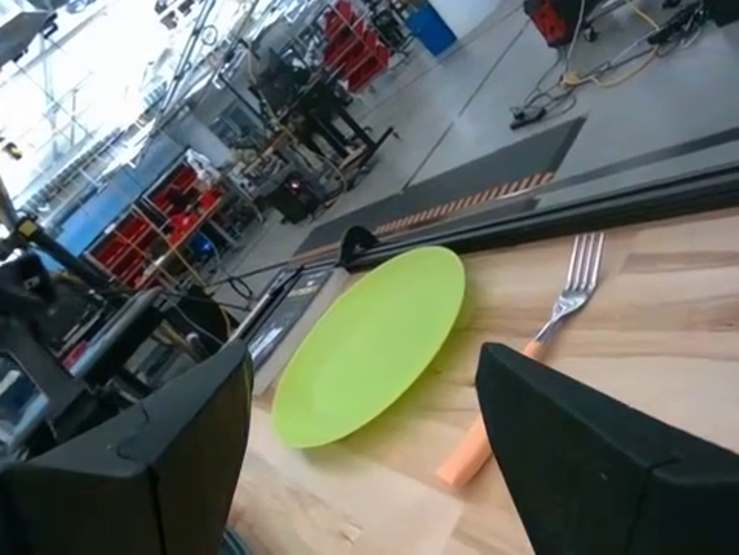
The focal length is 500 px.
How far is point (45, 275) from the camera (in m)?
0.589
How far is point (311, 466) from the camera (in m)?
0.442
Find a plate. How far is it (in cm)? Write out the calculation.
Location: (371, 344)
Endpoints: (287, 443), (451, 252)
Size in the image = √((451 − 287)² + (443 − 252)²) = 252 px
True size ≈ 24.4 cm
Distance = focal length × true size / size in the image = 500 × 24.4 / 252 = 48.4 cm
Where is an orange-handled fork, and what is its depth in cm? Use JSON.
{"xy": [461, 467], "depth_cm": 29.8}
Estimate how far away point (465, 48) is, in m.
5.253
